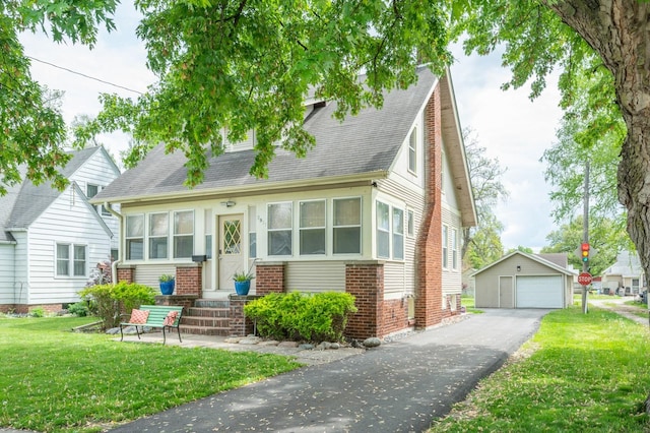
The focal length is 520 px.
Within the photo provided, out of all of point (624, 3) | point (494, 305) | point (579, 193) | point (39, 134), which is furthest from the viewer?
point (494, 305)

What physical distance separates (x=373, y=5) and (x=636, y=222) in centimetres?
347

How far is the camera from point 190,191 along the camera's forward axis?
1477cm

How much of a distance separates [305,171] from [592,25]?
8.70 metres

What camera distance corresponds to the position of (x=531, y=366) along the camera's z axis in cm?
904

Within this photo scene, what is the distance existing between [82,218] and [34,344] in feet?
42.0

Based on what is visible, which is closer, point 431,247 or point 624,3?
point 624,3

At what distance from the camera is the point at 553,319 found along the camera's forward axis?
2005 cm

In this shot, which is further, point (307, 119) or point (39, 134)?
point (307, 119)

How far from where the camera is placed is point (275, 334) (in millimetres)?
11969

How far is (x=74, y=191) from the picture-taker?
75.5 ft

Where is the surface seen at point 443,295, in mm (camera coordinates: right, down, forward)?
(4081, 2715, 18078)

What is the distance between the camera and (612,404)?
6.29m

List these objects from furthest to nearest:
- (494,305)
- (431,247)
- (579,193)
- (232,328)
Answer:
1. (494,305)
2. (579,193)
3. (431,247)
4. (232,328)

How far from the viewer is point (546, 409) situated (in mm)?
6145

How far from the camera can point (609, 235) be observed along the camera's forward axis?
2827cm

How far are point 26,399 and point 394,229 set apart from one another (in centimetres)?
937

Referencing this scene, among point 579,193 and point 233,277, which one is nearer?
point 233,277

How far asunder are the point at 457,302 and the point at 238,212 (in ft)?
33.9

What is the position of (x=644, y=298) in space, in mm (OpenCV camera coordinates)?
(23940, 6128, 39281)

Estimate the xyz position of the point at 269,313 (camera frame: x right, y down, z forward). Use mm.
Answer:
(-1234, 2163, 11688)

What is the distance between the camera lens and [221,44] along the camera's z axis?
743 cm

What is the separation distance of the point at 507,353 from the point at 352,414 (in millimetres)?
5773
